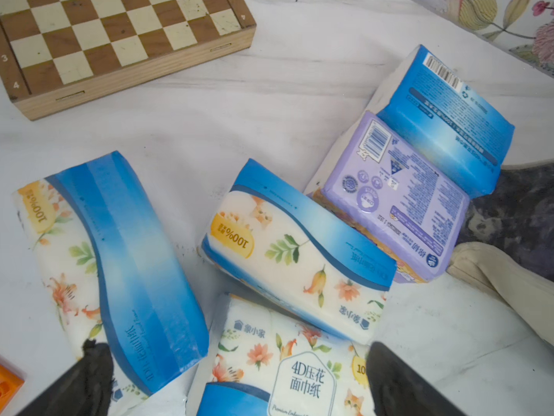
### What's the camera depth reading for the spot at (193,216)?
10 in

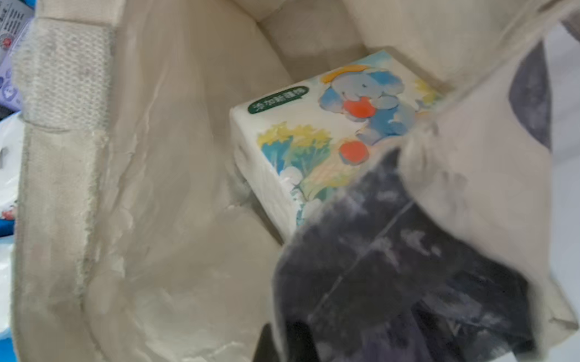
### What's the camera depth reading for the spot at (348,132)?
9 in

